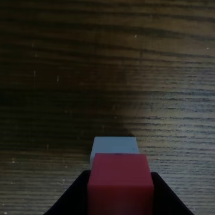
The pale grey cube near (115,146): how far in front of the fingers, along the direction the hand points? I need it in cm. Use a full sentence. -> The pale grey cube near (115,146) lies ahead of the gripper tips, along the gripper axis, by 2.3 cm.
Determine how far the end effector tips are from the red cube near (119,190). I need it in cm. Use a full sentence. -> Measured from the fingertips, the red cube near (119,190) is 2.3 cm away.
